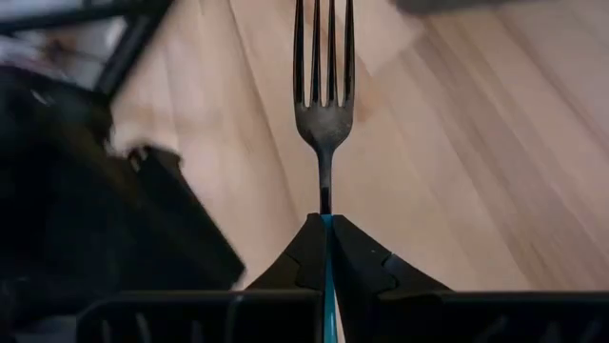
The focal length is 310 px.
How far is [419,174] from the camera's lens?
169 millimetres

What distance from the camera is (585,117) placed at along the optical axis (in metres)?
0.127

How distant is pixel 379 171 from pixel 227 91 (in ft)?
0.606

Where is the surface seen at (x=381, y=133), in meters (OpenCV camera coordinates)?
(0.048, -0.024, 0.188)

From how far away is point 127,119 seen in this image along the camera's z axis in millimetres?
476

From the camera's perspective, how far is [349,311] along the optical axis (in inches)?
3.22

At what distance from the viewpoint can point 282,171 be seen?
0.240m

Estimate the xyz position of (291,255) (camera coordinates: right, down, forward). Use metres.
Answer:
(-0.003, 0.020, 0.074)

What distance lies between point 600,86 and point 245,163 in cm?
22.8

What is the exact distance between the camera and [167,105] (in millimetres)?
387

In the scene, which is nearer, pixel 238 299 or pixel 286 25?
pixel 238 299

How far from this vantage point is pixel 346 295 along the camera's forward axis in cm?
8.4

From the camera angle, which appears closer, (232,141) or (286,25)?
(286,25)

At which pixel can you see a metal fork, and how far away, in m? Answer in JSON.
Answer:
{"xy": [324, 122], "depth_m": 0.110}

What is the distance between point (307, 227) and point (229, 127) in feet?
0.720

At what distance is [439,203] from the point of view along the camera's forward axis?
0.527ft

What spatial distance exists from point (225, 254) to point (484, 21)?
6.73 inches

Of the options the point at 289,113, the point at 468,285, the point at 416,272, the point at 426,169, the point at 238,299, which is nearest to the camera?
the point at 238,299
